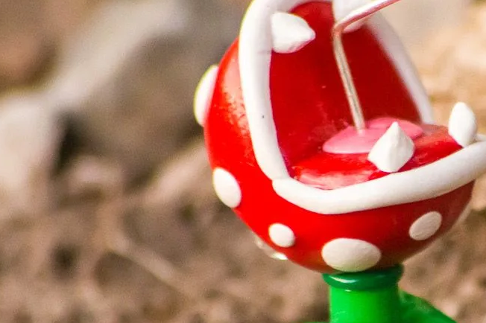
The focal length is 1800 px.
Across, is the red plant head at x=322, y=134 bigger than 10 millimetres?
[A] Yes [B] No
A

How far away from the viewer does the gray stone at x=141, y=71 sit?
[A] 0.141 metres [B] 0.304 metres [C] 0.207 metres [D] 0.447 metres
B

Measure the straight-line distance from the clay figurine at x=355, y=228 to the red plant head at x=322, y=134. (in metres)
0.013 metres

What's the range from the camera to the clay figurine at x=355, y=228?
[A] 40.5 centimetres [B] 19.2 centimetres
B

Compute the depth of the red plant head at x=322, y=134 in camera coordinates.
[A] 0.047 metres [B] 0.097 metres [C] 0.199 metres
C

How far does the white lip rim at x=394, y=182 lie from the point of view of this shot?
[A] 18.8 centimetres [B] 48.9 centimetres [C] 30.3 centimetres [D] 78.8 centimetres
A

